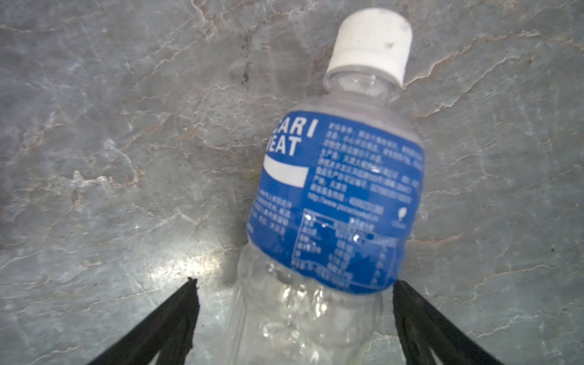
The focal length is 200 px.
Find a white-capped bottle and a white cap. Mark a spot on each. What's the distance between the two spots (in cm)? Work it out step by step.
White-capped bottle: pixel (337, 200), depth ≈ 6.0 cm
White cap: pixel (374, 38), depth ≈ 7.6 cm
Difference in the image plane ≈ 5.7 cm
Depth difference = 7.6 − 6.0 = 1.6 cm
Distance = √(difference in the image plane² + depth difference²) = √(5.7² + 1.6²) = 5.9 cm
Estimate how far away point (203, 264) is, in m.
0.12
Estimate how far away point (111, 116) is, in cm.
11.4
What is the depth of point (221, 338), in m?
0.13
